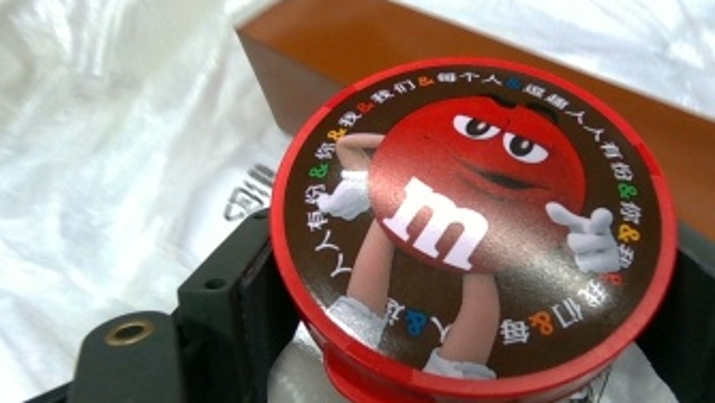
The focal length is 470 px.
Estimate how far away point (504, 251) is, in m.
0.074
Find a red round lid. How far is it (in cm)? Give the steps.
Location: (476, 221)
Endpoints: (272, 227), (675, 227)
Apparent size = 675 - 272 = 403 px
True size ≈ 6.6 cm
Distance = focal length * true size / apparent size = 470 * 6.6 / 403 = 7.7 cm
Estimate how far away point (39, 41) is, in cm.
16.6
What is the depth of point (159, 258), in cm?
16.5
